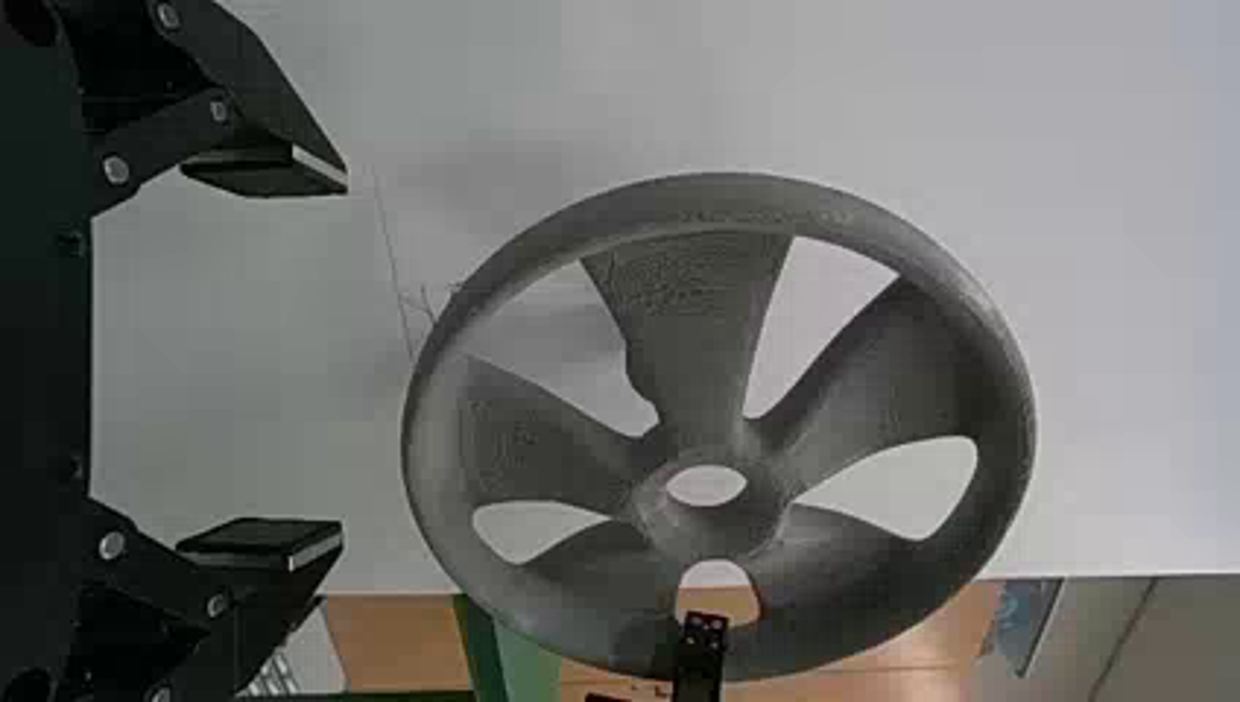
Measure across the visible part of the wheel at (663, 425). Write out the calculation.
Physical span ≈ 27.4 cm
Edges: (405, 425), (1033, 425)
Apparent span = 1033 - 405 = 628 px
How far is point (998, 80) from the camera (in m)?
0.385
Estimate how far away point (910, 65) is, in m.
0.381
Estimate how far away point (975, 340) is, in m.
0.254
